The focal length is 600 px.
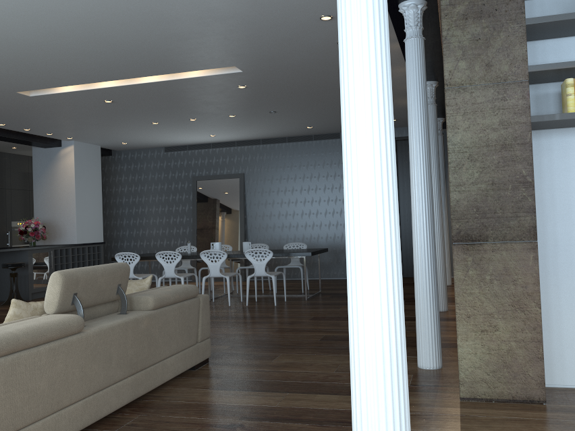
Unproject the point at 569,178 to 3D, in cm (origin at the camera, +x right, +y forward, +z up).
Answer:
(190, 403, 25)

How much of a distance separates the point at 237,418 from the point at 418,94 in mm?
2769

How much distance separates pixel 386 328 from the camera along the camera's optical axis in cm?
184

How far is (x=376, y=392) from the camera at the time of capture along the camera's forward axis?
1833mm

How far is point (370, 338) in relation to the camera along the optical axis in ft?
6.04

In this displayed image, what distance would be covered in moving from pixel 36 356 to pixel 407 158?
9815 millimetres

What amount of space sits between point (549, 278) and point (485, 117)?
1201 millimetres

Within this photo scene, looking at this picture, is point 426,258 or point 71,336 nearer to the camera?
point 71,336

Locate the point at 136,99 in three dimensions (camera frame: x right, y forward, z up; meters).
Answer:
(-2.11, 8.35, 1.63)

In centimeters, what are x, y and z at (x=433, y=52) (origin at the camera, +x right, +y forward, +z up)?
(152, 621, 170)

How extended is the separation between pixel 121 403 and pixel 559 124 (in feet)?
10.9

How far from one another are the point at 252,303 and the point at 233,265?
3827mm

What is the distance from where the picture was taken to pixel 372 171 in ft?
6.05

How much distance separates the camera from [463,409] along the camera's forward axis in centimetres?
366

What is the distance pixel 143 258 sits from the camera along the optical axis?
31.9 feet

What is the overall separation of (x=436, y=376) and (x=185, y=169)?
379 inches

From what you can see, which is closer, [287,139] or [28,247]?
[28,247]

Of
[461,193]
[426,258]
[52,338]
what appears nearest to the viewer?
[52,338]

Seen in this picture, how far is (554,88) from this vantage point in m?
4.06

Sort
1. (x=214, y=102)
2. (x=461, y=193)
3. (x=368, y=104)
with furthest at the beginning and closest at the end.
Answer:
(x=214, y=102) → (x=461, y=193) → (x=368, y=104)

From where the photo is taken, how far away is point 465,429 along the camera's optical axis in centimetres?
331

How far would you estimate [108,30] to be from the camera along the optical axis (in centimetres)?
540

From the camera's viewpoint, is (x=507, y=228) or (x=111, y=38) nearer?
(x=507, y=228)
